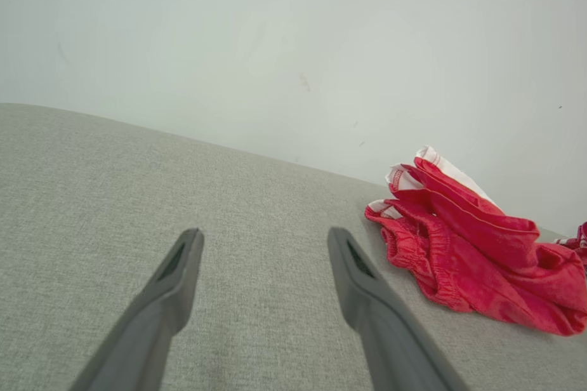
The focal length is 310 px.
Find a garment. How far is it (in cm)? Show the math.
Pixel: (473, 251)
Edge pixels: (447, 306), (511, 216)
Span in the image = √((511 − 447)² + (306 − 216)²) = 110 px
True span ≈ 9.0 cm
Distance = focal length × true span ÷ span in the image = 310 × 9.0 ÷ 110 = 25.4 cm
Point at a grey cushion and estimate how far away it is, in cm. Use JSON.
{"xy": [11, 225], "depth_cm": 20.5}
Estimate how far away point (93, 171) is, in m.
0.279
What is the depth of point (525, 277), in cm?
24.3
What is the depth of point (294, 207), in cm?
31.6
